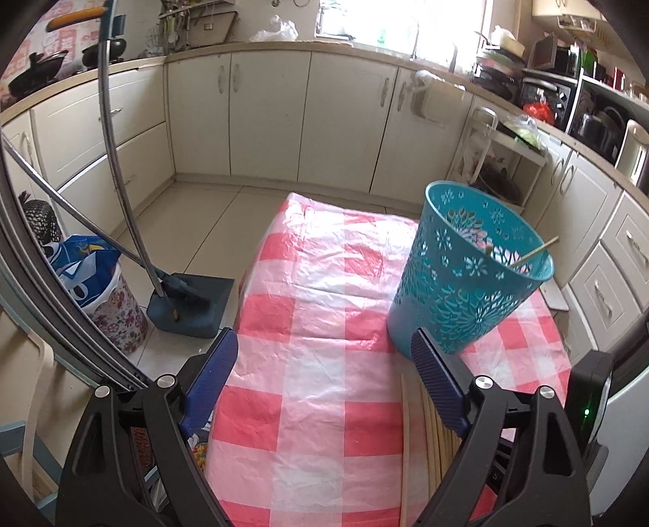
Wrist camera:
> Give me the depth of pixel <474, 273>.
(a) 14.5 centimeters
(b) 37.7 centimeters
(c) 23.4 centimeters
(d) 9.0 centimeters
a
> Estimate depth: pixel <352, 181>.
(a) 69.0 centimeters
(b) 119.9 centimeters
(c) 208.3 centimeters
b
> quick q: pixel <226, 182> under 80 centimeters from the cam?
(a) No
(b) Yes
a
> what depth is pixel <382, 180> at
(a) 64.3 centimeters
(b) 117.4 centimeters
b
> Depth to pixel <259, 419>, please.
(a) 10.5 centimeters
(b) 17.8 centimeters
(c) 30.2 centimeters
b
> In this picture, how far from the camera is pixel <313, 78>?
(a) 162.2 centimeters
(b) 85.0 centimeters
b
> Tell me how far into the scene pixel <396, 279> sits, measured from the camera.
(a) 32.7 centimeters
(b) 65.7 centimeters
a
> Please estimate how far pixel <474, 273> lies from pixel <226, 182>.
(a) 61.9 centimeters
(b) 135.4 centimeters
b
